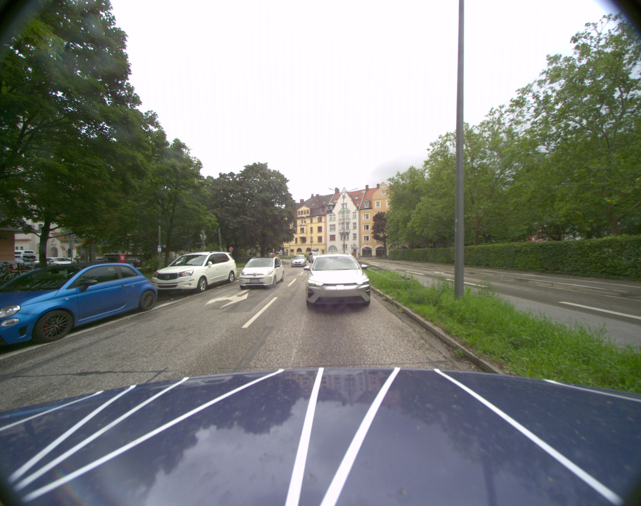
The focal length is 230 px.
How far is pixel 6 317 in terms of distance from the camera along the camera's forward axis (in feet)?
12.7

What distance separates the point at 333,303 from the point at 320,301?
1.05 feet

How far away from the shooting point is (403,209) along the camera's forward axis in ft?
108

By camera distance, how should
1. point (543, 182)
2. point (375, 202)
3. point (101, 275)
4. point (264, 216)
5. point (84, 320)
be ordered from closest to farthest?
1. point (84, 320)
2. point (101, 275)
3. point (543, 182)
4. point (264, 216)
5. point (375, 202)

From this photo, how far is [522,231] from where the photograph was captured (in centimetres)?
3537

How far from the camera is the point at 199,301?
858 cm

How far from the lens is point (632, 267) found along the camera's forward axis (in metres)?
9.84

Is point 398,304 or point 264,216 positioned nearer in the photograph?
point 398,304

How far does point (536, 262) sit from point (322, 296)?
1584 centimetres

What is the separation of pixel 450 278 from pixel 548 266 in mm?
5494

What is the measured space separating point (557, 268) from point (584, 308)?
8742mm

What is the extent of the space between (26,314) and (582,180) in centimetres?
2335

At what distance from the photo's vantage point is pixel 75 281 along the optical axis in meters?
5.79

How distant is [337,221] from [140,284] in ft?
242

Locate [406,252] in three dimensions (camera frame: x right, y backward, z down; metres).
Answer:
(13.16, -35.08, -0.43)

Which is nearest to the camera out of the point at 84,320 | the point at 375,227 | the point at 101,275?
the point at 84,320

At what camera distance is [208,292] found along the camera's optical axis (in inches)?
414

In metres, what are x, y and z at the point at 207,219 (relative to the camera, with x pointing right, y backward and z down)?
(-8.62, -17.02, -2.72)

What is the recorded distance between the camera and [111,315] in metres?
5.52

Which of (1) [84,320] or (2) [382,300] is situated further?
(2) [382,300]

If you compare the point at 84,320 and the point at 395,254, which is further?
the point at 395,254

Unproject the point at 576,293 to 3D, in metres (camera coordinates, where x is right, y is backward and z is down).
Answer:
(9.94, -8.80, 1.49)

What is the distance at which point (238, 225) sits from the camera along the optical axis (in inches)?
1170
